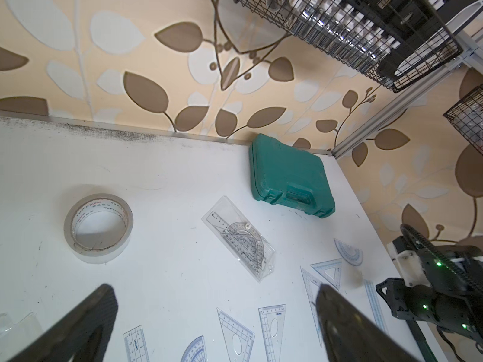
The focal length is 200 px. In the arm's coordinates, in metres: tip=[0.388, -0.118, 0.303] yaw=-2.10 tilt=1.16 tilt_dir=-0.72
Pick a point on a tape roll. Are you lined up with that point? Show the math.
Tape roll: pixel (99, 219)
Going straight down, the gripper lands at: (138, 329)
Gap right in the image ≈ -0.102 m
Gap up in the image ≈ 0.150 m
Image right, in the arm's axes = (cos(yaw), sin(yaw)) = (cos(-2.10), sin(-2.10)) = (-0.505, -0.863)
Image up, in the arm's axes = (-sin(yaw), cos(yaw)) = (0.863, -0.505)
Move = gap right × image right + gap up × image up = -0.102 × (-0.505, -0.863) + 0.150 × (0.863, -0.505) = (0.181, 0.012) m
Goal = tip + move = (0.388, -0.118) + (0.181, 0.012) = (0.569, -0.106) m
Length of the move = √(0.181² + 0.012²) = 0.181 m
Lined up (within 0.02 m)? 0.181 ≥ 0.02, so no
